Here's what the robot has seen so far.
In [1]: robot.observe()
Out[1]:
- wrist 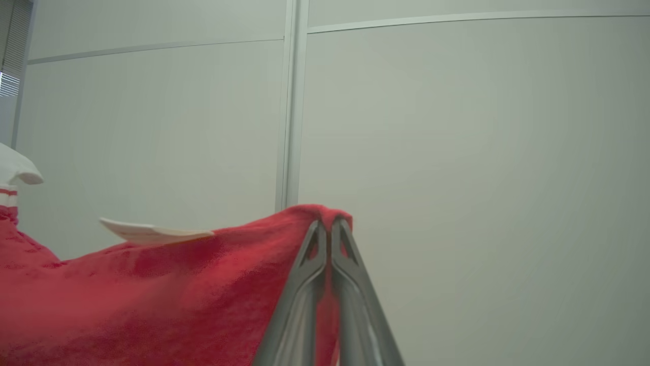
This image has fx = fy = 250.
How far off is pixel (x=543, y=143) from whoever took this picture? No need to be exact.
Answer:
0.57 meters
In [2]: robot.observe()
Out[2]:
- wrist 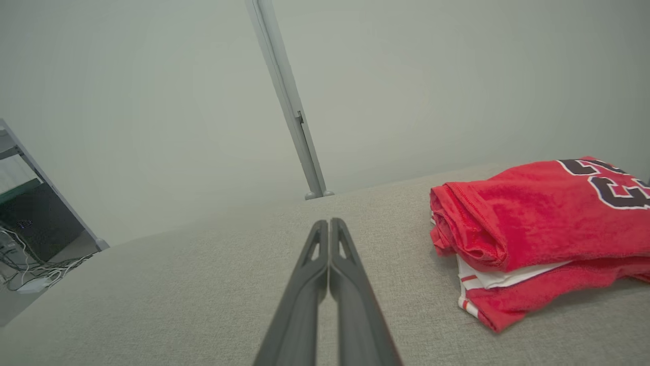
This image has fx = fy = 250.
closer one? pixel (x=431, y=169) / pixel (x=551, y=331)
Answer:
Pixel (x=551, y=331)
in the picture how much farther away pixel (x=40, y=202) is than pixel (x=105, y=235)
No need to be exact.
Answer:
0.62 meters
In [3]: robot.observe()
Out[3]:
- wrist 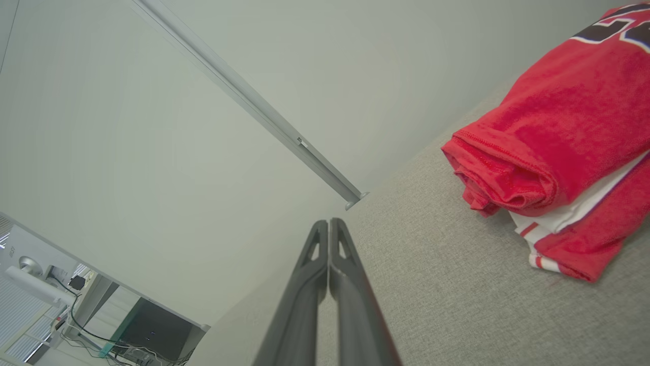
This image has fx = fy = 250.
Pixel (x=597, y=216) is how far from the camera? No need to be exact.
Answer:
0.16 meters
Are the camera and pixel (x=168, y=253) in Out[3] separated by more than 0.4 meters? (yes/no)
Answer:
Yes
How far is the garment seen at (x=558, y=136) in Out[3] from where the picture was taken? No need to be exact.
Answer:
0.17 meters
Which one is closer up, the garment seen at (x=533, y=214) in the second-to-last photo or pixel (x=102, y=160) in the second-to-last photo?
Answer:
The garment seen at (x=533, y=214) in the second-to-last photo
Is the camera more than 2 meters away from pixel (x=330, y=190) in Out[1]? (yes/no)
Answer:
No
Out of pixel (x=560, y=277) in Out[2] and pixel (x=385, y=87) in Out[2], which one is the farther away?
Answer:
Pixel (x=385, y=87) in Out[2]
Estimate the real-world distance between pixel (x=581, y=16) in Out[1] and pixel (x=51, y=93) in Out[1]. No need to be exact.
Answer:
1.64 meters
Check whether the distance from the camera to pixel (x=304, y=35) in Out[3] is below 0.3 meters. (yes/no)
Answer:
No
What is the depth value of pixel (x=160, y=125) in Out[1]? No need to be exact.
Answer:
0.76 meters
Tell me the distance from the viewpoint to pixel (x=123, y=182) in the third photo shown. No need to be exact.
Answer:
0.84 meters
